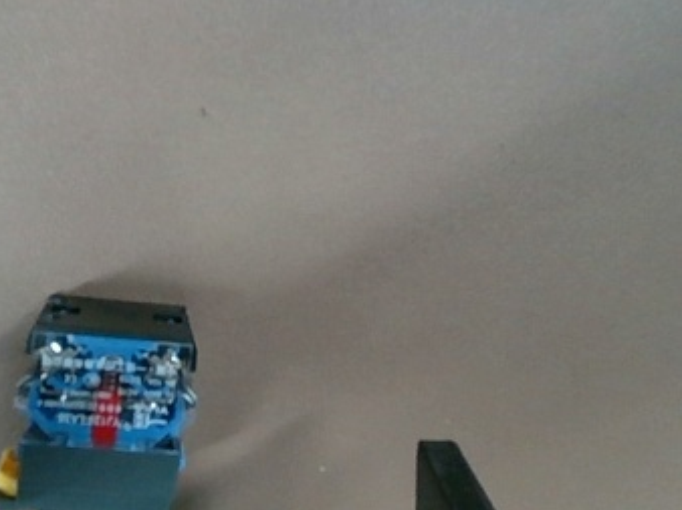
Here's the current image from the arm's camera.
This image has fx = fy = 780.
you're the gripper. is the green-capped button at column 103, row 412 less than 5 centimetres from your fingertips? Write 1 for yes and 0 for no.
1
